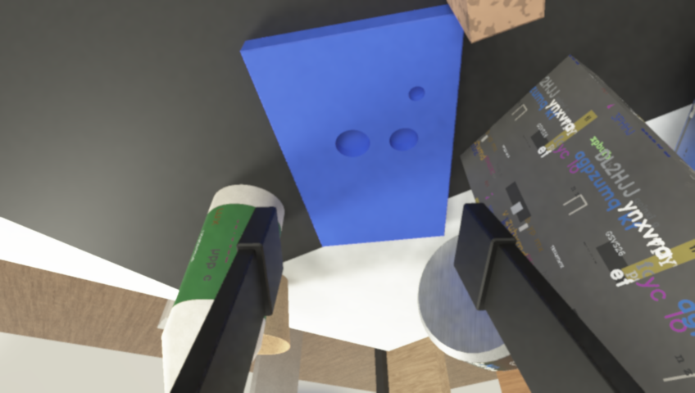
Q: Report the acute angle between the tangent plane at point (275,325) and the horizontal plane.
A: 81°.
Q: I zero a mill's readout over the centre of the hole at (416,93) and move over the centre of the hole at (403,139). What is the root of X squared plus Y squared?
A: 2.5 cm.
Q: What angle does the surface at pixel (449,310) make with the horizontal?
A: 90°.
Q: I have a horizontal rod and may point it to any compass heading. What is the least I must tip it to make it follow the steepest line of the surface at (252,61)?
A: 0°.
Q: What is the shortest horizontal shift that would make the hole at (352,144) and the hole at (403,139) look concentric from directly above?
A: 2.5 cm.
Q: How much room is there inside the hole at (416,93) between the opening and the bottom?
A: 0.3 cm.
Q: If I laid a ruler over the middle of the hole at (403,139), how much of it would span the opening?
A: 1.4 cm.
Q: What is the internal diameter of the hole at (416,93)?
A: 0.7 cm.
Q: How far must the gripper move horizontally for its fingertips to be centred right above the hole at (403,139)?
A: 2.0 cm.
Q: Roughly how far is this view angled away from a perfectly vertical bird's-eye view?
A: 49°.
